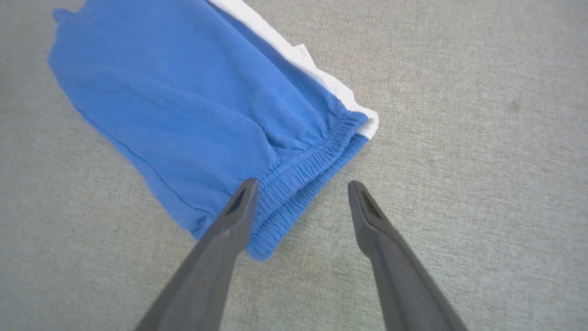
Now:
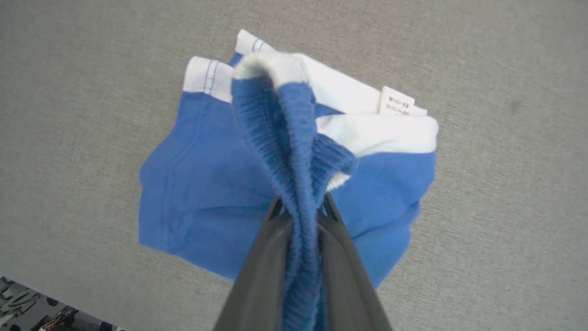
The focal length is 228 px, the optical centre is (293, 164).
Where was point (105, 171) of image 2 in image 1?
[118, 191]
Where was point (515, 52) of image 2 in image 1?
[533, 28]
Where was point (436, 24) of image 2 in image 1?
[442, 15]
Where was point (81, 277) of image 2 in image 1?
[81, 319]
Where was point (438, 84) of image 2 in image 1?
[460, 65]
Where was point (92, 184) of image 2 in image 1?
[103, 206]
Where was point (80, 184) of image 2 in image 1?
[91, 207]
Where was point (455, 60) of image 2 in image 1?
[473, 42]
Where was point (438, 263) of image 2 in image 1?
[521, 269]
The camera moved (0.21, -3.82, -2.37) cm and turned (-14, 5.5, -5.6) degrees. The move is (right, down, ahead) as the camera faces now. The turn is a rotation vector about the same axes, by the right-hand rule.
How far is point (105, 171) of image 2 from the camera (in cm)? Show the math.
Match in image 1: (118, 191)
Lens distortion: small
With the camera's turn undone = (118, 191) rotated by (14, -5.5, 5.6) degrees = (79, 115)
Shift in y = 115 - 171 = -56 px
Pixels from centre = 115 - 164 = -49 px
Depth = (focal length * move down - pixels from centre * move ahead) / shift = (228 * (-3.82) - (-49) * (-2.37)) / (-56) = (-870.96 - 116.13) / (-56) = -987.09 / (-56) = 17.6 cm
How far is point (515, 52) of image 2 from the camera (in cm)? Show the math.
Match in image 1: (533, 28)
Lens distortion: too large to triangulate
Estimated depth ~ 19.0 cm
